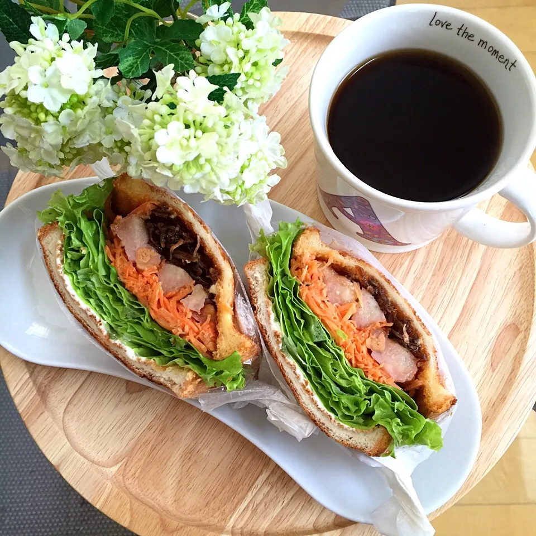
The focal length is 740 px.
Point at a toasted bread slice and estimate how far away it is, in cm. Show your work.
Pixel: (297, 377)
Endpoints: (244, 268), (369, 454)
Apparent size = sqrt((369 - 244)^2 + (454 - 268)^2) = 224 px
Physical size: about 10.3 cm
Depth = focal length * physical size / apparent size = 740 * 10.3 / 224 = 34.0 cm
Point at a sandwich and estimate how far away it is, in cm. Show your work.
Pixel: (347, 343)
Endpoints: (261, 232), (435, 450)
Apparent size = sqrt((435 - 261)^2 + (450 - 232)^2) = 279 px
Physical size: about 12.8 cm
Depth = focal length * physical size / apparent size = 740 * 12.8 / 279 = 33.9 cm
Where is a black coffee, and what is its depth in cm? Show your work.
Pixel: (416, 125)
Endpoints: (331, 103), (500, 147)
Apparent size = sqrt((500 - 331)^2 + (147 - 103)^2) = 175 px
Physical size: about 7.7 cm
Depth = focal length * physical size / apparent size = 740 * 7.7 / 175 = 32.6 cm
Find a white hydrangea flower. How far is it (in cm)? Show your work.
Pixel: (199, 143)
Endpoints: (114, 113), (283, 166)
Apparent size = sqrt((283 - 114)^2 + (166 - 113)^2) = 177 px
Physical size: about 6.6 cm
Depth = focal length * physical size / apparent size = 740 * 6.6 / 177 = 27.6 cm
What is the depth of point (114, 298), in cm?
35.4
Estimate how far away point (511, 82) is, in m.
0.305
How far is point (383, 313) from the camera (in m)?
0.353
